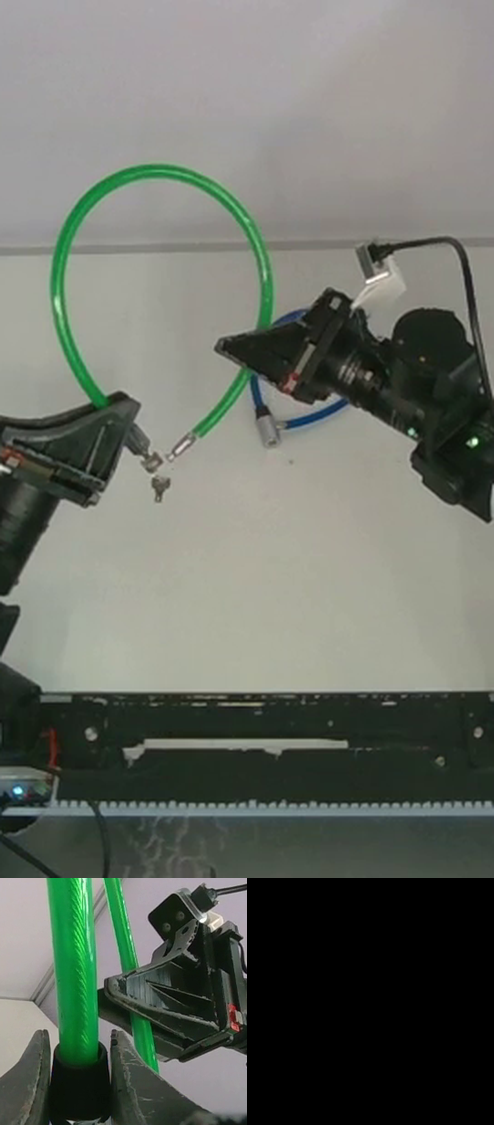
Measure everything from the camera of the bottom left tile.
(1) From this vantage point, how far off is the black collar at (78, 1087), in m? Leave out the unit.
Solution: 0.114
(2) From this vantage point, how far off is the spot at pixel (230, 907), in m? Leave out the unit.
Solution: 0.859
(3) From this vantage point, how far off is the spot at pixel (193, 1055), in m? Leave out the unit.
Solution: 0.288
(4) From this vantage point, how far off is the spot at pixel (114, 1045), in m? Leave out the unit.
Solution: 0.129
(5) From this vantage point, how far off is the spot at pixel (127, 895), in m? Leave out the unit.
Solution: 0.977
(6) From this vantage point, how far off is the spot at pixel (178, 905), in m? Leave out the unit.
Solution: 0.345
